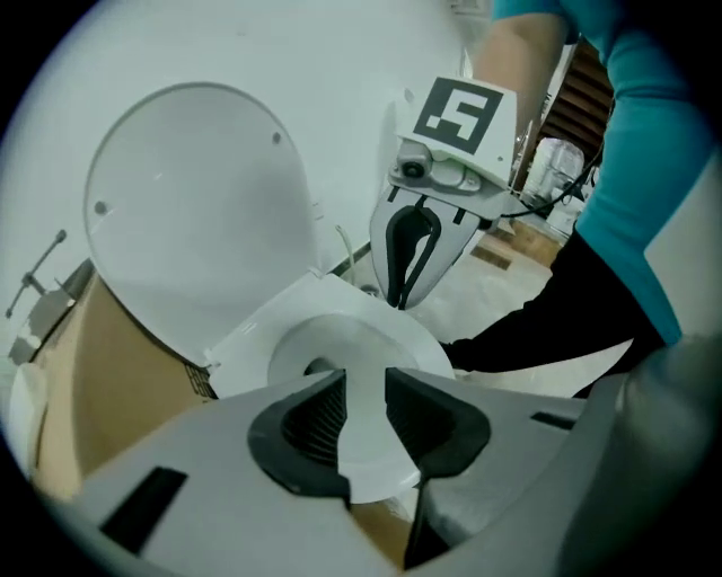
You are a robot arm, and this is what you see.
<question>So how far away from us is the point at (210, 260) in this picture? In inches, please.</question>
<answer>approximately 8.9in</answer>
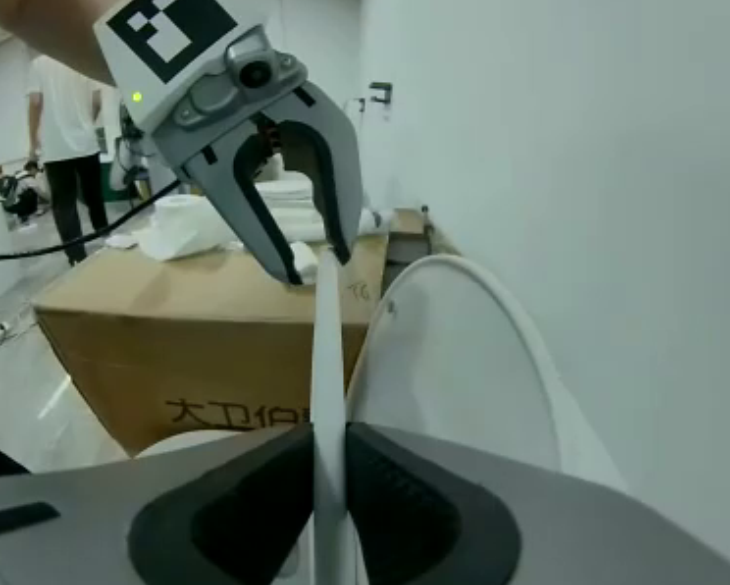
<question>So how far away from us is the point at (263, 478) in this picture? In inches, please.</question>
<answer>approximately 2.8in</answer>
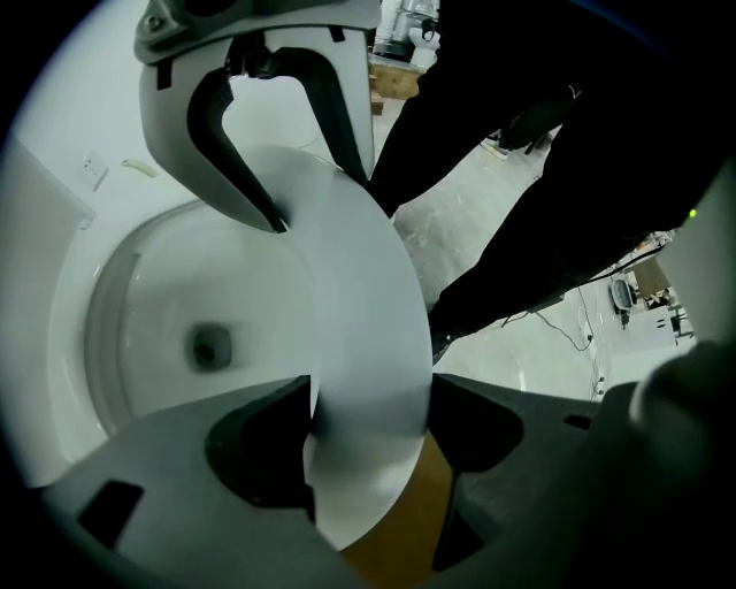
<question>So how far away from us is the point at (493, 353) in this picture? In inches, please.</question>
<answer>approximately 20.7in</answer>
